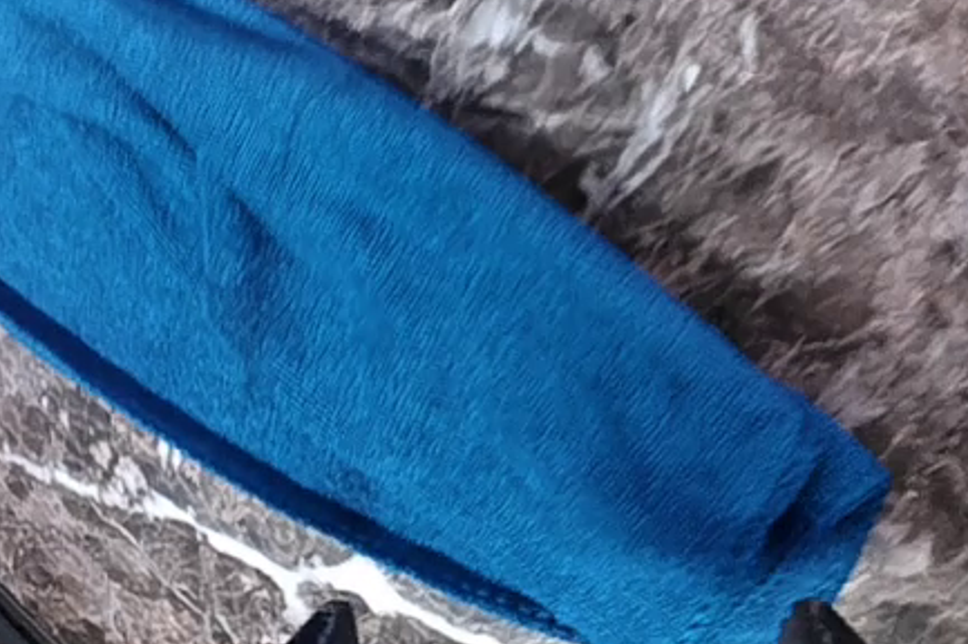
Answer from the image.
Mirror this picture across its horizontal midline: is the royal blue towel located at (215, 220) now left or right of centre? Answer: left
If you swept your gaze across the photo from one side edge to the other, which edge, right or left, should you start from to reach the royal blue towel located at (215, 220) as early as possible? Answer: left
